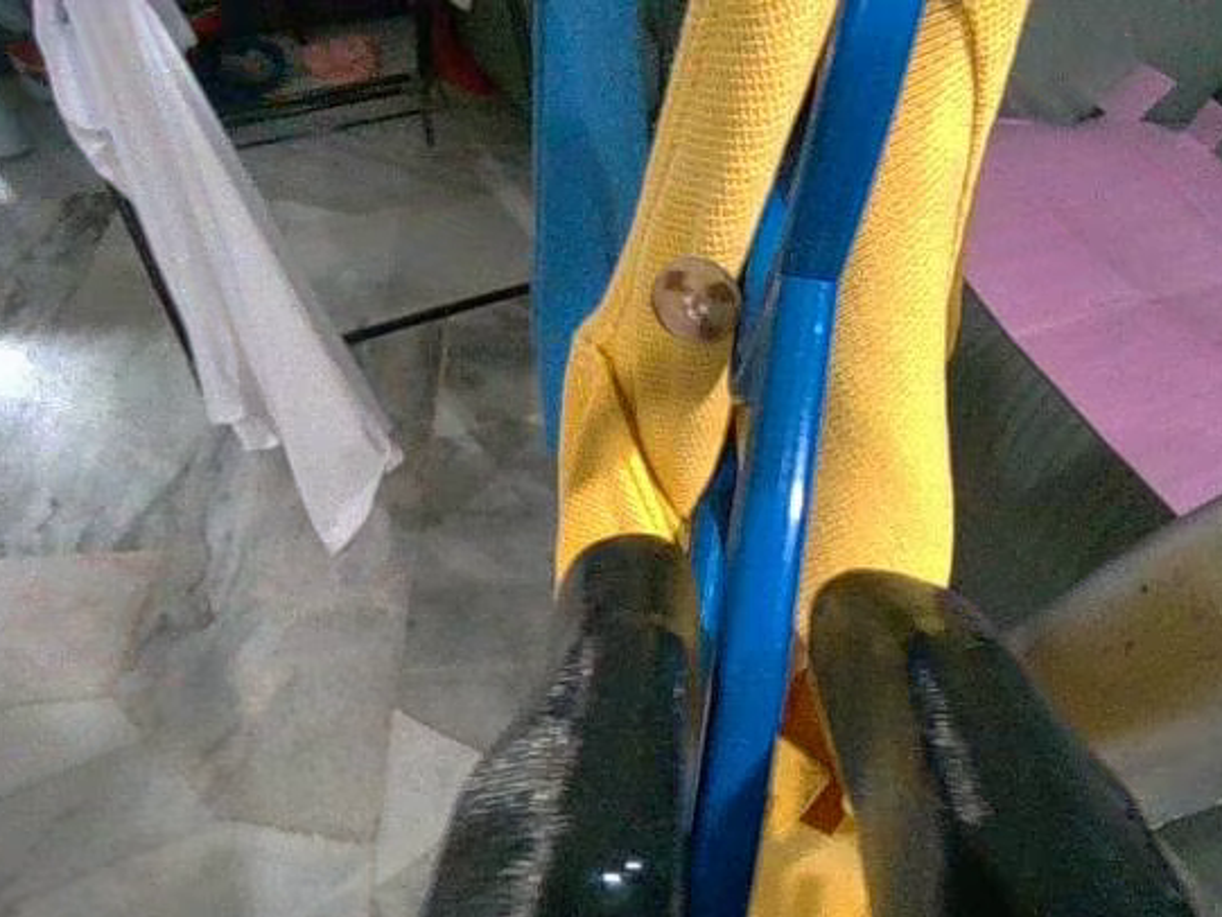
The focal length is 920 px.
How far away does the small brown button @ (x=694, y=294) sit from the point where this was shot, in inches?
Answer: 4.4 in.
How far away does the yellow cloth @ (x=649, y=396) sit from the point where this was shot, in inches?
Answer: 4.7 in.
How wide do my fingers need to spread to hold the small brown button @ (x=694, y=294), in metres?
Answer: 0.011 m.
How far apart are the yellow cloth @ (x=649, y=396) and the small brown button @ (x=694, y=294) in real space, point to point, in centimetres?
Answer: 1.5 cm.
